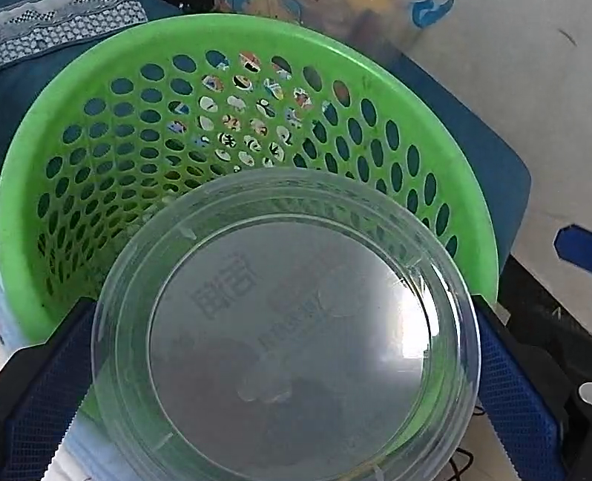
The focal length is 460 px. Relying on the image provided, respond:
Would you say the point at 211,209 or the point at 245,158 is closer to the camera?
the point at 211,209

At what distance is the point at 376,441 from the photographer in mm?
104

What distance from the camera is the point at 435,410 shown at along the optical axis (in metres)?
0.106

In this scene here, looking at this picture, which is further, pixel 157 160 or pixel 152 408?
pixel 157 160

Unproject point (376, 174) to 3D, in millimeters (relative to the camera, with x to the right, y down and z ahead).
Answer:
(59, -48, 331)

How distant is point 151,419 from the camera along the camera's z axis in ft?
0.341

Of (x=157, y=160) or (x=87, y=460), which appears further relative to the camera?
(x=157, y=160)

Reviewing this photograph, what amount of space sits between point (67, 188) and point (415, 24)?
0.527m

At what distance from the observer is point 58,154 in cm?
21.4

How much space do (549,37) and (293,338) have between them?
0.776 meters

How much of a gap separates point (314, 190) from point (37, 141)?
153 millimetres

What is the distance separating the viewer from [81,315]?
101mm

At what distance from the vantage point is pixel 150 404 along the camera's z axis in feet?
0.342

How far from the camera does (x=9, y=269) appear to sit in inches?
6.36

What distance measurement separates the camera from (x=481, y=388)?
0.338 ft

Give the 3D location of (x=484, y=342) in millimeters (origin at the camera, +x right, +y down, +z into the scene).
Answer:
(45, 25, 101)

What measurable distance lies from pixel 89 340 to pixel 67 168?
16.4 cm

